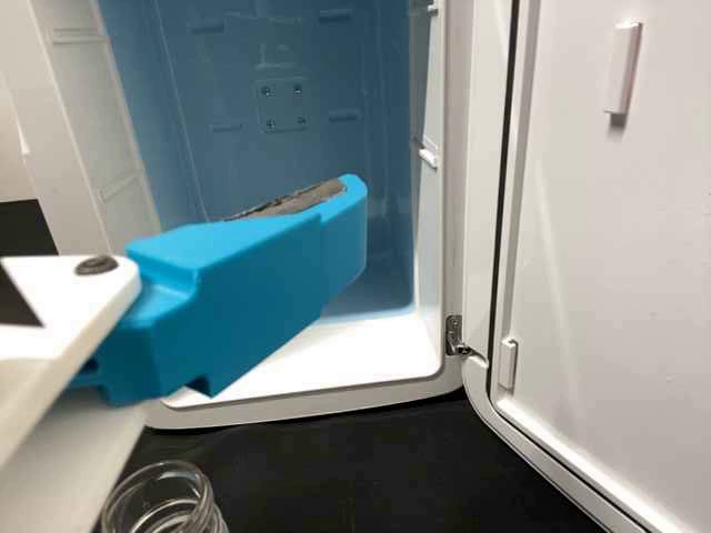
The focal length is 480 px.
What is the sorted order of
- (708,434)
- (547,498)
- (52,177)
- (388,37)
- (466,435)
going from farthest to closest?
(388,37) → (466,435) → (547,498) → (52,177) → (708,434)

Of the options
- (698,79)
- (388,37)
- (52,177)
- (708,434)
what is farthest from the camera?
(388,37)

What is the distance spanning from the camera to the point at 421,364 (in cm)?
37.3

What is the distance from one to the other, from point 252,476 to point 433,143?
25.6cm

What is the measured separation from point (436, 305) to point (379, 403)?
90mm

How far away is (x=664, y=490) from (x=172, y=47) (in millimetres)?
458

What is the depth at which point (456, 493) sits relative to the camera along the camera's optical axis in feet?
1.02

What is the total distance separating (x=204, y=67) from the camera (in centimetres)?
42.7

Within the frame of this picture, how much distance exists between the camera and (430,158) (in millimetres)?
316

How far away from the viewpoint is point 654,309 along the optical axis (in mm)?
214

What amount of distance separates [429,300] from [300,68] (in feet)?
0.78

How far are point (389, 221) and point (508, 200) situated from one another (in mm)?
240

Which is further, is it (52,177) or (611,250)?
(52,177)

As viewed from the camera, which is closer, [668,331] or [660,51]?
[660,51]

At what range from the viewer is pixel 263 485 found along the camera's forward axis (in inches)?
13.01

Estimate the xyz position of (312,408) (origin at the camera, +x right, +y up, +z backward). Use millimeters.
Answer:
(-29, -108, -372)

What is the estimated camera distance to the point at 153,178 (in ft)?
1.24

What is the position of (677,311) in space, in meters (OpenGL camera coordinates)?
(0.137, -0.019, -0.206)

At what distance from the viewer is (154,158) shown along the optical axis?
1.263ft

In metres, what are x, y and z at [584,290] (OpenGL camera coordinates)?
(0.117, -0.011, -0.244)

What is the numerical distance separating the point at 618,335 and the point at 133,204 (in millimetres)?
306

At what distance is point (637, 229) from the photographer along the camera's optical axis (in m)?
0.21

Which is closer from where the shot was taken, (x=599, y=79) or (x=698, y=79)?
(x=698, y=79)
